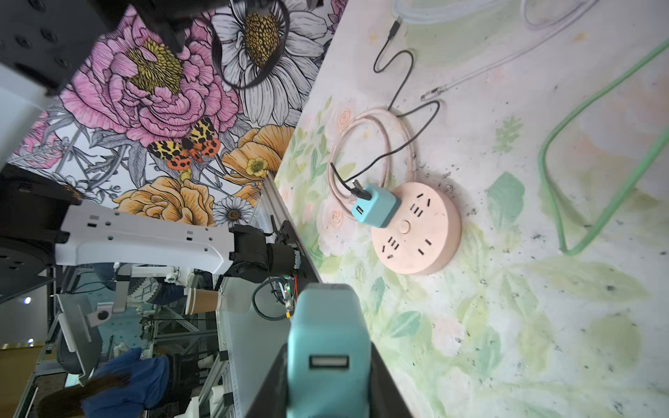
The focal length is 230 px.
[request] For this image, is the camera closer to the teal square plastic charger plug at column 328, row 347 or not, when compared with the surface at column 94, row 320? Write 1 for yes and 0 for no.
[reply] 1
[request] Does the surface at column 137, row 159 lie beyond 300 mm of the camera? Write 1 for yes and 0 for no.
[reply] 1
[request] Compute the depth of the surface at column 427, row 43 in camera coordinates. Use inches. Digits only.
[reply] 12.6
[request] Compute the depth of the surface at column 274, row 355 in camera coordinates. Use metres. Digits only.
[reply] 0.516
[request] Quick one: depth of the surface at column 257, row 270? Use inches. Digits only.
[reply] 15.6
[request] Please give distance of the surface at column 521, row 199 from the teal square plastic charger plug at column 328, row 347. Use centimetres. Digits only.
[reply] 23.4
